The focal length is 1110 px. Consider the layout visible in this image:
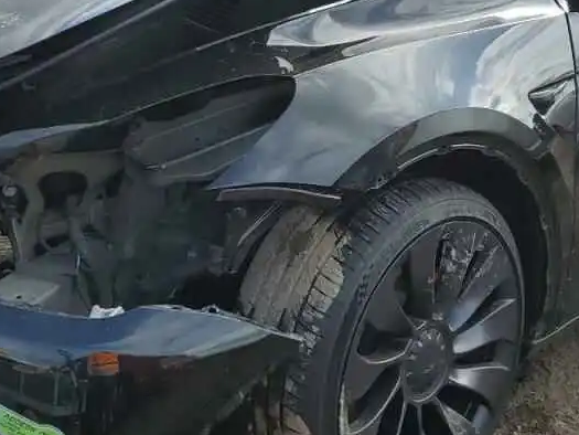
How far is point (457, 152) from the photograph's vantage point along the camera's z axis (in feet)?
7.32

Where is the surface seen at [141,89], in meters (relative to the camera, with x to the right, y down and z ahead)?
(-0.26, -0.23, 1.96)

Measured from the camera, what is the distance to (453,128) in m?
2.17

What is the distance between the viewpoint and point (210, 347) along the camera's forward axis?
1767mm

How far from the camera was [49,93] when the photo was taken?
6.41 feet

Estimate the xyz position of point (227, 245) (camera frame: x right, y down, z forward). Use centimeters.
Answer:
(-11, 5, 195)

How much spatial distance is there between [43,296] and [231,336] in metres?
0.32

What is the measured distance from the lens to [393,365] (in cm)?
218

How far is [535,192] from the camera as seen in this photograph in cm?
240

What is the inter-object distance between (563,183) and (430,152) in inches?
18.3

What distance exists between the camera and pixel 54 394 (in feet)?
5.61

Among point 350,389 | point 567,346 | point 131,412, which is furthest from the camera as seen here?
point 567,346

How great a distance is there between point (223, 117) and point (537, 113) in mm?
757

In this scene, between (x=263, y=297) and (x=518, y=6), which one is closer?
(x=263, y=297)

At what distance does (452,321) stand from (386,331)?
0.72ft

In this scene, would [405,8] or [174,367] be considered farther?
[405,8]

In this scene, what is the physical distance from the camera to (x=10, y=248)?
2029 millimetres

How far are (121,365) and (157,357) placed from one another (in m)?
0.06

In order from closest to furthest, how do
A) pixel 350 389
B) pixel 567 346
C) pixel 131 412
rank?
pixel 131 412
pixel 350 389
pixel 567 346

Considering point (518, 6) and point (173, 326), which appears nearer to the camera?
point (173, 326)

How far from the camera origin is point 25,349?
1707mm

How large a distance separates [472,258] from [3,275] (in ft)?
3.13

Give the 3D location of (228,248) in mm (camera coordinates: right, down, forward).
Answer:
(-106, 55, 1951)
